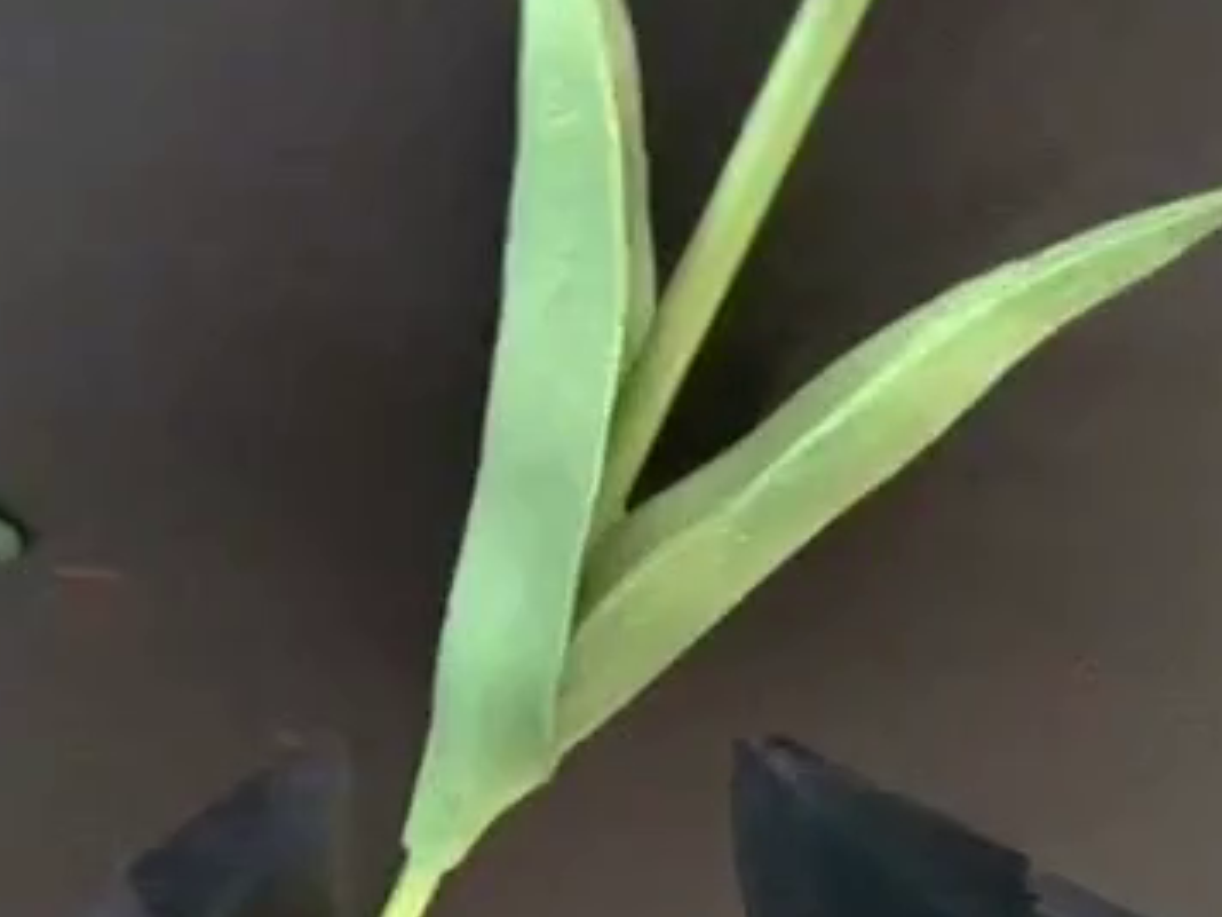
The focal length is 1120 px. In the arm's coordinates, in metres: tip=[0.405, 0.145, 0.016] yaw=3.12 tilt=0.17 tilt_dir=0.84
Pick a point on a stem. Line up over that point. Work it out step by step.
Stem: at (420, 877)
Going straight down, the gripper lands at: (569, 767)
Gap right in the picture: about -0.017 m
Gap up in the picture: about -0.022 m
Picture right, in the arm's axes = (cos(yaw), sin(yaw)) = (cos(3.12), sin(3.12)) = (-1.000, 0.022)
Picture up, in the arm's axes = (-sin(yaw), cos(yaw)) = (-0.022, -1.000)
Move = gap right * picture right + gap up * picture up = -0.017 * (-1.000, 0.022) + (-0.022) * (-0.022, -1.000) = (0.017, 0.022) m
New position = tip + move = (0.405, 0.145) + (0.017, 0.022) = (0.422, 0.167) m
Length of the move = sqrt(0.017^2 + 0.022^2) = 0.028 m
Lined up before the move (within 0.02 m)? 0.028 >= 0.02, so no
